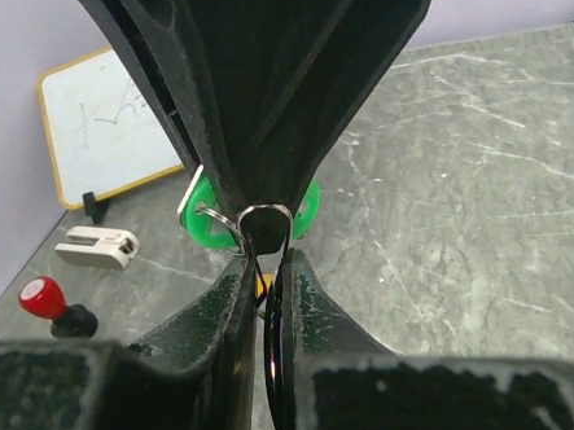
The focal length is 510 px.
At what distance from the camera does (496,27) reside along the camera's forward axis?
0.687 m

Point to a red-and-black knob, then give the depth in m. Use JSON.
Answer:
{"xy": [44, 299], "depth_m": 0.469}

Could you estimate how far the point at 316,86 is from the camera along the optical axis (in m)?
0.121

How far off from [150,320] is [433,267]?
0.271 metres

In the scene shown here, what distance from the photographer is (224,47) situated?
0.098 metres

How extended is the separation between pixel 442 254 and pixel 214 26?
372 millimetres

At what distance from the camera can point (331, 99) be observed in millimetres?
125

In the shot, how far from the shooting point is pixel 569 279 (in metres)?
0.373

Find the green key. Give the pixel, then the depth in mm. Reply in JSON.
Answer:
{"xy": [196, 219], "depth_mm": 126}

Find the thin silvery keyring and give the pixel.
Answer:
(248, 211)

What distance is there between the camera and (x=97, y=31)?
76.2cm

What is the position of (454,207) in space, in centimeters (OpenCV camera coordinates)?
(15.3, -0.7, 46.1)

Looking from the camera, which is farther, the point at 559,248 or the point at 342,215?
the point at 342,215

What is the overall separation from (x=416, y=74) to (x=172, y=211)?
34.9cm

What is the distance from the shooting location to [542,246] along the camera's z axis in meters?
0.400

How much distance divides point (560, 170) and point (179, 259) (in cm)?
38.4

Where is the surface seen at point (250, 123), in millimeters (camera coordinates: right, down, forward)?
(-8, -20, 112)

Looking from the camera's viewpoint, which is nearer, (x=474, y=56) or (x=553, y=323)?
(x=553, y=323)

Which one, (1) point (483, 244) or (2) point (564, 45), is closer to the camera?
(1) point (483, 244)

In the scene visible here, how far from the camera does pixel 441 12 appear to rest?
695mm
